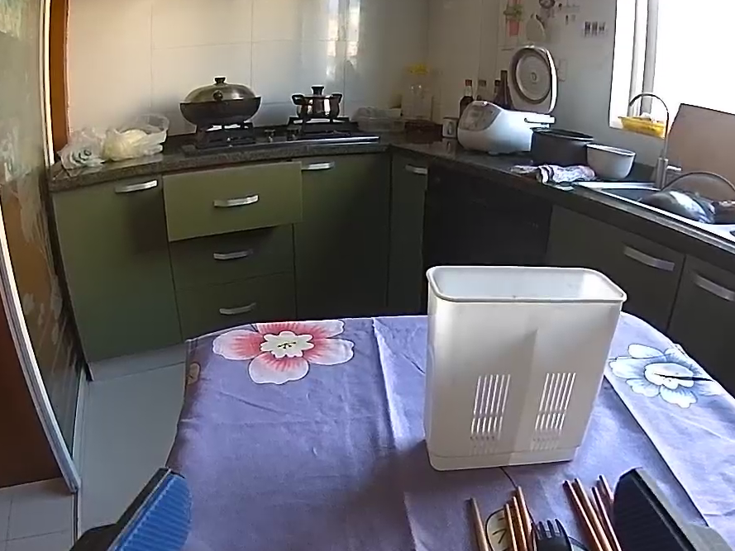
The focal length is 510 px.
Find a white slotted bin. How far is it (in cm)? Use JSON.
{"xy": [517, 339], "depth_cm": 35.1}
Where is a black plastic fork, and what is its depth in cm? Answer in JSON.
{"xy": [550, 536], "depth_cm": 33.4}
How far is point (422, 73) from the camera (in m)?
2.287
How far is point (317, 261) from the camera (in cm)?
194.1
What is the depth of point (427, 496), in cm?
38.3
